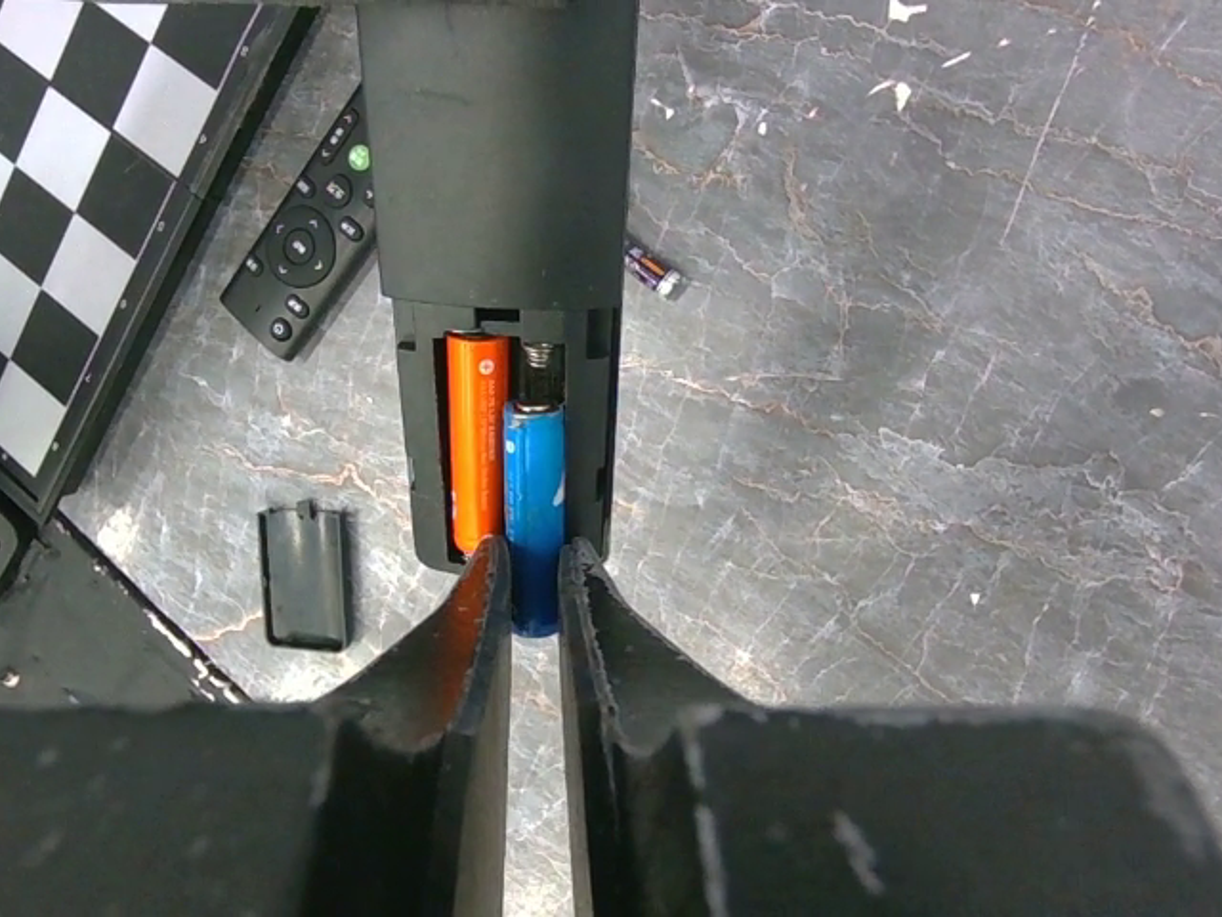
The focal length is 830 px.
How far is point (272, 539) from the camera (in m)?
0.334
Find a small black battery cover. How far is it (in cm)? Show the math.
Position in the image: (308, 575)
Edges: (304, 501), (308, 648)
Span in pixels = √((308 - 304)² + (648 - 501)²) = 147 px
Real span ≈ 6.0 cm
Distance = focal length · real span / span in pixels = 830 · 6.0 / 147 = 33.9 cm
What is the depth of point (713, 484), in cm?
28.4
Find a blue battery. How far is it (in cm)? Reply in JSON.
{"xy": [537, 505], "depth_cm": 13.5}
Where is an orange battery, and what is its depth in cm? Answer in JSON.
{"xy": [476, 440], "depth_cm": 13.4}
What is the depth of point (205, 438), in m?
0.344
